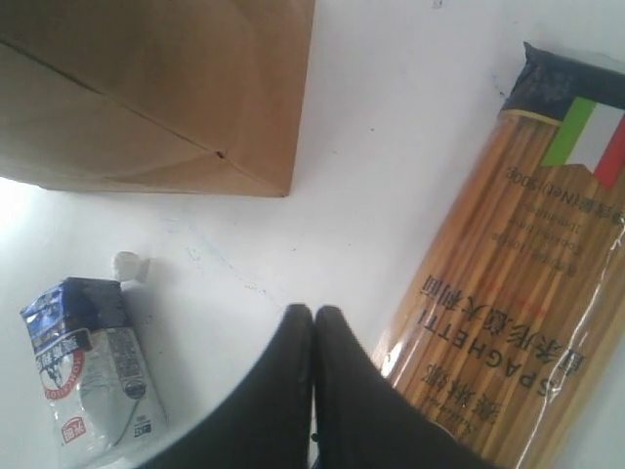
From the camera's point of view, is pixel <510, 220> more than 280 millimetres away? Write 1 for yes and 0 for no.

0

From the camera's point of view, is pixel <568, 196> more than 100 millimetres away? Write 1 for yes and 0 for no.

1

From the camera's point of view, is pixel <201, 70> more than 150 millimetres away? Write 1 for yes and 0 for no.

1

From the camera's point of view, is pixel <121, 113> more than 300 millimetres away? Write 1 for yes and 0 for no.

0

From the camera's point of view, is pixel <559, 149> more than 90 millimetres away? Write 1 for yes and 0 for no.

1

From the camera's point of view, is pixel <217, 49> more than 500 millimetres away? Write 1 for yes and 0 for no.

0

